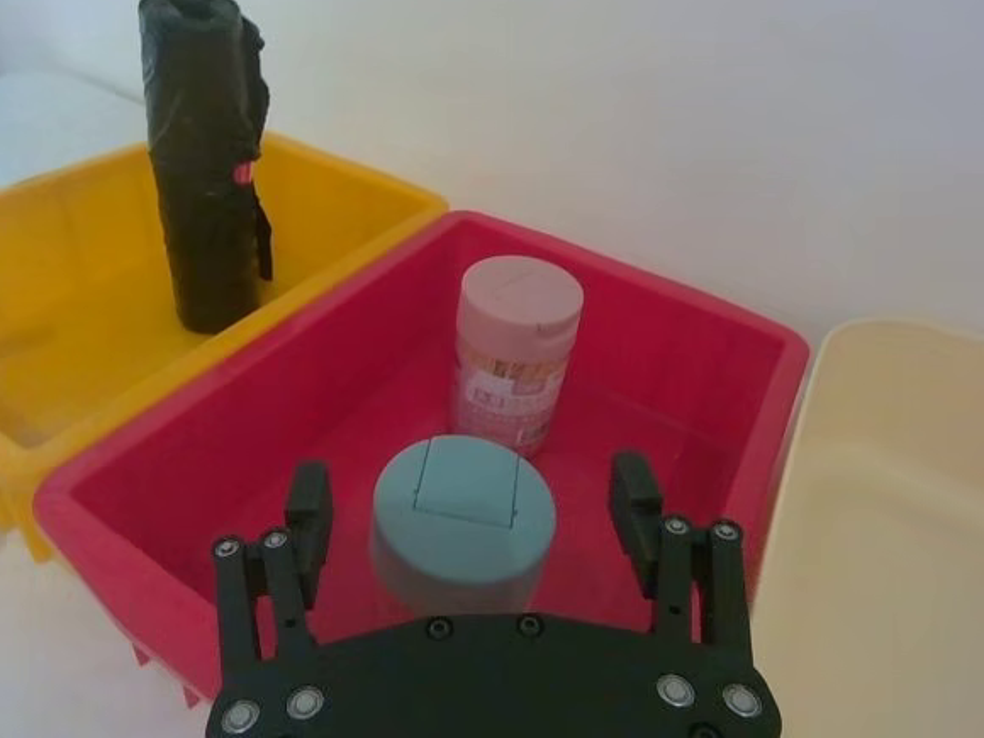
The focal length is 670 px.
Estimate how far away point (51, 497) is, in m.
0.187
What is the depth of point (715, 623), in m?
0.129
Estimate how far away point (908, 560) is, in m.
0.283
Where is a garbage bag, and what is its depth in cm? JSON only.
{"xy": [206, 89], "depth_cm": 27.6}
